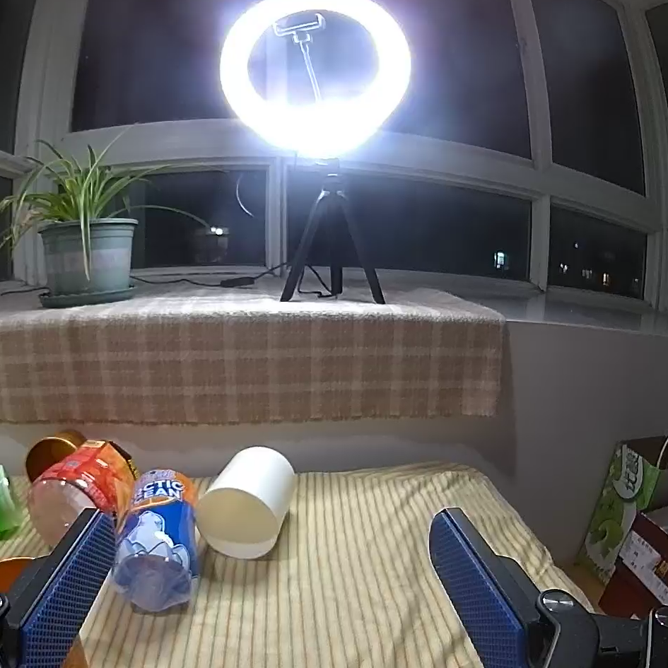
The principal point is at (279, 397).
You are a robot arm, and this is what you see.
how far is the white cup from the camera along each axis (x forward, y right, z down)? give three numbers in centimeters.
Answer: [34.5, -2.4, 9.4]
